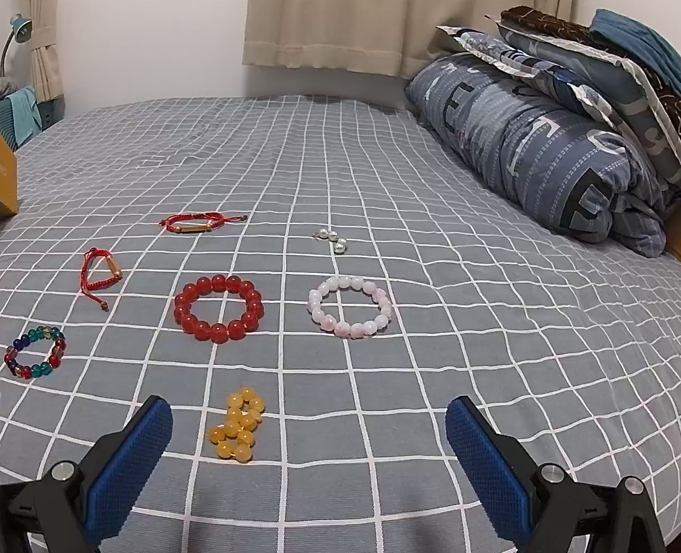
In this image, the depth of the spot at [326, 275] is roughly 0.320 meters.
When the spot at [267, 23] and the spot at [200, 368] are compared by camera distance, the farther is the spot at [267, 23].
The spot at [397, 161] is at a depth of 0.757 meters.
Between the spot at [241, 516] and the spot at [573, 466], the greater distance from the camera belongs to the spot at [573, 466].
A straight line from the spot at [200, 368] to the spot at [573, 466] would be 0.277 meters long.
The distance from the camera to the spot at [69, 345] is 0.204 meters.
